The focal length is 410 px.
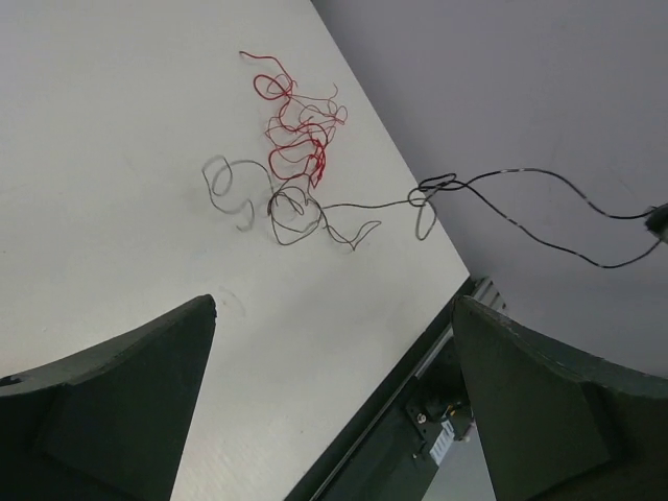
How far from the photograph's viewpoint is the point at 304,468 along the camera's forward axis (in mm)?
503

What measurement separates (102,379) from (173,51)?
23.31 inches

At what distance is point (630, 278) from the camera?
73.4 cm

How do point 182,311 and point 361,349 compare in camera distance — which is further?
point 361,349

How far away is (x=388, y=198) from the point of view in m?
0.758

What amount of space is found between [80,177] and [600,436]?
19.73 inches

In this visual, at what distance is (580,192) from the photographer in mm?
721

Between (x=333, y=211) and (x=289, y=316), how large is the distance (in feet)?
0.643

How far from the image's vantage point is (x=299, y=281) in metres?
0.579

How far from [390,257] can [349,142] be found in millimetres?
218

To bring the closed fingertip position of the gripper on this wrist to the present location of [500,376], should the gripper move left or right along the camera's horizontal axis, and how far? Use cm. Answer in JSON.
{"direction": "right", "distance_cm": 4.4}

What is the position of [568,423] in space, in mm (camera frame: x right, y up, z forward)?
(43, -31, 75)

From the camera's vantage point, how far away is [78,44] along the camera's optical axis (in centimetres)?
47.6

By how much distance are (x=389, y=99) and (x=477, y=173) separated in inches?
9.42

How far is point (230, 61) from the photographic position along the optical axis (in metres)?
0.613

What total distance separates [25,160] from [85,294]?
0.148 meters

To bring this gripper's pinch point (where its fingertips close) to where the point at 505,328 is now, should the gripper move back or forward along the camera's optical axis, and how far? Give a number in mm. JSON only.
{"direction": "back", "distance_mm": 42}

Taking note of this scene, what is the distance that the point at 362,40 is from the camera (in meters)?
0.834

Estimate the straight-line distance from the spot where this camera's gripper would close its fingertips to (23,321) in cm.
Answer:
36.4

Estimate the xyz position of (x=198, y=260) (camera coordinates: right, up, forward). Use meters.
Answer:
(-0.167, -0.004, 0.495)

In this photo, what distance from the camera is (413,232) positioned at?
30.67 inches

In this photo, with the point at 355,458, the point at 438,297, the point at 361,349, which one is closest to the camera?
the point at 355,458

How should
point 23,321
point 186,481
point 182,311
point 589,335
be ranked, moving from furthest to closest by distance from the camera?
1. point 589,335
2. point 186,481
3. point 23,321
4. point 182,311

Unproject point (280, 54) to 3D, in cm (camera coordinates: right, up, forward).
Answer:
(-9.5, 34.1, 68.6)

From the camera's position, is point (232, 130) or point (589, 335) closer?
point (232, 130)

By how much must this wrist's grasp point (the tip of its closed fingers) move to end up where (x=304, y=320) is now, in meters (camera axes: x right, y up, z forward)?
(-0.043, -0.071, 0.417)

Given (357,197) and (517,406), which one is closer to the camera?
(517,406)
